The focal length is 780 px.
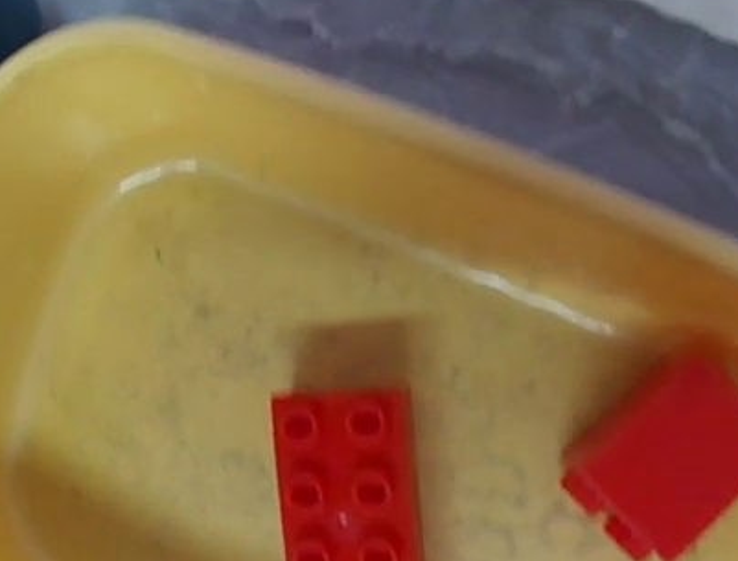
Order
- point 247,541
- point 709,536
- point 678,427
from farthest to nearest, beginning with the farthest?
point 247,541 → point 709,536 → point 678,427

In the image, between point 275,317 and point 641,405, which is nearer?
point 641,405

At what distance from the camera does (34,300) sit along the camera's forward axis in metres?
0.209

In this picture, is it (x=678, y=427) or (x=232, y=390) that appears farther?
(x=232, y=390)

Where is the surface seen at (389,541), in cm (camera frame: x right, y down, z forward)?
(0.3, 6.0, 17.4)

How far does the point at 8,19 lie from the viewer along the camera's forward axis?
0.201 meters

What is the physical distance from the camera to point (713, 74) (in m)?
0.197

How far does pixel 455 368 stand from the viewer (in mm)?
195

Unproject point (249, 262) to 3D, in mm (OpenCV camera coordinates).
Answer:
(-32, -5, 208)

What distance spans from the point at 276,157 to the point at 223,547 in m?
0.104

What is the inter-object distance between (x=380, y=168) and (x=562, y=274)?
5.1 centimetres

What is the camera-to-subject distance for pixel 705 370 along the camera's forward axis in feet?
0.510

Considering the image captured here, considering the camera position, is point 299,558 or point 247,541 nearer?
point 299,558

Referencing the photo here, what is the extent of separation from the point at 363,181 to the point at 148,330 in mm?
77

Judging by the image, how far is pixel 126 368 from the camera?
0.211 m

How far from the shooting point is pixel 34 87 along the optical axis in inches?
6.59

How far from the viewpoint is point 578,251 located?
0.158 metres

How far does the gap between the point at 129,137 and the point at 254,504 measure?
0.344ft

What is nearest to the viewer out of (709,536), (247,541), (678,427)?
(678,427)

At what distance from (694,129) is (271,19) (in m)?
0.126

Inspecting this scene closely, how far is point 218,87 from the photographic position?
0.524ft

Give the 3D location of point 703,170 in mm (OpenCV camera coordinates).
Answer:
(89, -30, 194)

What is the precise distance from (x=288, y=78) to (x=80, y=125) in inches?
3.15
